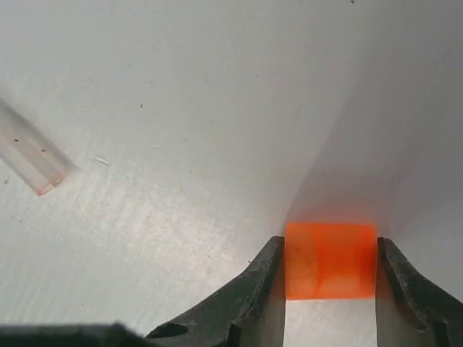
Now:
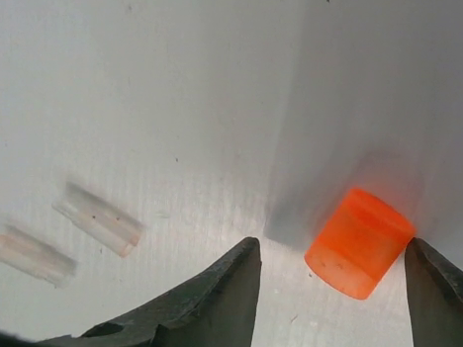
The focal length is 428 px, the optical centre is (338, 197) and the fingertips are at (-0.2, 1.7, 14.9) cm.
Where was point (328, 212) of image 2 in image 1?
[294, 205]
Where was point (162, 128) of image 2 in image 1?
[135, 67]
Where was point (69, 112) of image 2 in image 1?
[23, 14]
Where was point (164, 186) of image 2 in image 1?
[115, 130]
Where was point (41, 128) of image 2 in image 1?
out of view
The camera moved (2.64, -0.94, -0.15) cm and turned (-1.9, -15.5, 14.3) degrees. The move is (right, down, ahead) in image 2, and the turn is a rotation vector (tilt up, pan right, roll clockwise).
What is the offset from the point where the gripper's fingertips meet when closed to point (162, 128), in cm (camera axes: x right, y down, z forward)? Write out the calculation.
In image 1: (135, 67)
Lens distortion: small
With the camera's turn undone = (135, 67) rotated by (1.9, 15.5, -14.3) degrees = (237, 100)
Parallax in x = 237 − 162 = 75 px
Pixels from centre = 237 − 338 = -101 px
Depth = (focal length × move right − pixels from centre × move ahead) ÷ parallax = (428 × 2.64 − (-101) × (-0.15)) ÷ 75 = (1129.92 − 15.15) ÷ 75 = 1114.77 ÷ 75 = 14.9 cm
Right of the camera = (x − centre x) × depth ÷ focal length = (162 − 338) × 14.9 ÷ 428 = -6.1 cm
Down from the camera = (y − centre y) × depth ÷ focal length = (128 − 197) × 14.9 ÷ 428 = -2.4 cm
From the fingertips = (right, down, depth) − fingertips = (-6.1, -2.4, 14.9) − (-0.2, 1.7, 14.9) = (-5.9, -4.1, 0.0) cm
Between the fingers? no
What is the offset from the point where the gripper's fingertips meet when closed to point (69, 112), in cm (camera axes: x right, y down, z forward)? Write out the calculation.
In image 1: (23, 14)
Lens distortion: small
With the camera's turn undone = (23, 14) rotated by (1.9, 15.5, -14.3) degrees = (142, 85)
Parallax in x = 142 − 69 = 73 px
Pixels from centre = 142 − 338 = -196 px
Depth = (focal length × move right − pixels from centre × move ahead) ÷ parallax = (428 × 2.64 − (-196) × (-0.15)) ÷ 73 = (1129.92 − 29.4) ÷ 73 = 1100.52 ÷ 73 = 15.1 cm
Right of the camera = (x − centre x) × depth ÷ focal length = (69 − 338) × 15.1 ÷ 428 = -9.5 cm
Down from the camera = (y − centre y) × depth ÷ focal length = (112 − 197) × 15.1 ÷ 428 = -3.0 cm
From the fingertips = (right, down, depth) − fingertips = (-9.5, -3.0, 15.1) − (-0.2, 1.7, 14.9) = (-9.3, -4.7, 0.2) cm
Between the fingers? no
